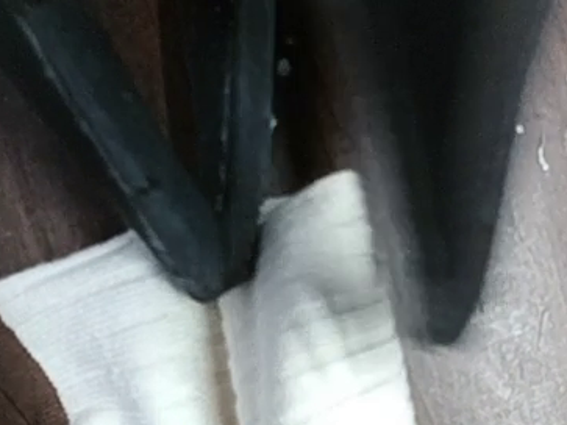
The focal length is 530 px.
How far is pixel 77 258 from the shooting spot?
9.7 centimetres

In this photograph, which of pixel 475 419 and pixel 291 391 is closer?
pixel 291 391

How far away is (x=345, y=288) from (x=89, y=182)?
5.5 cm

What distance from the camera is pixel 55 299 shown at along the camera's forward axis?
0.095m

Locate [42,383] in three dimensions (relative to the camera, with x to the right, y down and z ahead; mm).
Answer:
(-48, 32, 93)

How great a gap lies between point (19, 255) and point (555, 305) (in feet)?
0.376

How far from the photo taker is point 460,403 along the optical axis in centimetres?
10.1

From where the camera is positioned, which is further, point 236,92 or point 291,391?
point 236,92

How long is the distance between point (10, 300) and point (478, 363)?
0.097 metres

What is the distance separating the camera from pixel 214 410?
0.302 ft

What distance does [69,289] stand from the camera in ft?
0.312

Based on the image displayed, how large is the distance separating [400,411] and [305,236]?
31 millimetres

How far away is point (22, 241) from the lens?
0.319 ft

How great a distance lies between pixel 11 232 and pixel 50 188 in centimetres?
1.2

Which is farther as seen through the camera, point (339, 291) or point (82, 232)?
point (82, 232)

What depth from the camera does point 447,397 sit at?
0.101 m

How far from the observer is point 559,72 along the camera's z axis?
0.367 feet

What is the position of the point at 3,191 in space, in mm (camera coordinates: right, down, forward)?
(-57, -5, 98)

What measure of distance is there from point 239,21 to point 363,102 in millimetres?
30

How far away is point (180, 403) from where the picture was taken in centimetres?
9.2

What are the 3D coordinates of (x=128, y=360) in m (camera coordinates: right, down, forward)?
(-0.029, 0.027, 0.093)
